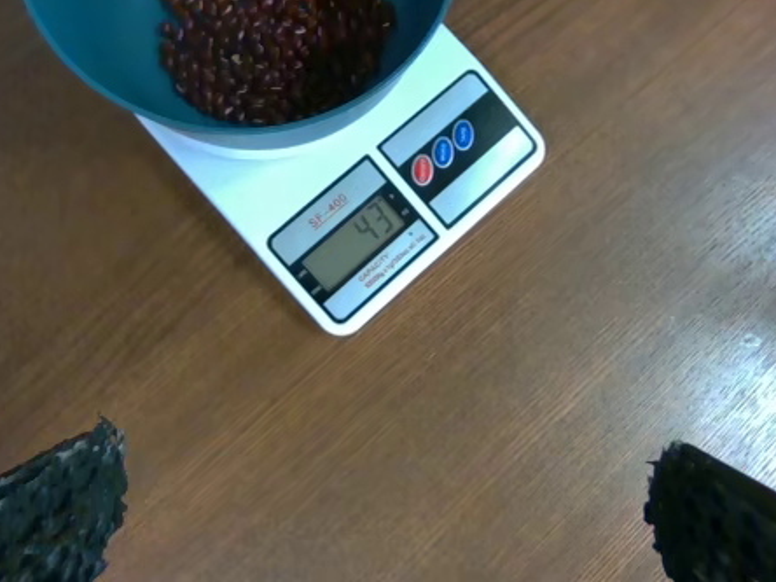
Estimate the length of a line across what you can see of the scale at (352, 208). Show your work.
Actual size ≈ 15.2 cm
Edge pixels: (239, 232), (456, 40)
Apparent size = sqrt((456 - 239)^2 + (232 - 40)^2) = 290 px
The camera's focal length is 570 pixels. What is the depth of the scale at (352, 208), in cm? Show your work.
Depth = focal length * actual size / apparent size = 570 * 15.2 / 290 = 29.9 cm
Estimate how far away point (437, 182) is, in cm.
29.3
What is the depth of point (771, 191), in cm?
32.6
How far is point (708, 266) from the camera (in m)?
0.317
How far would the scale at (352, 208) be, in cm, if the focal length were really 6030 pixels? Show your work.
Depth = focal length * actual size / apparent size = 6030 * 15.2 / 290 = 316.1 cm
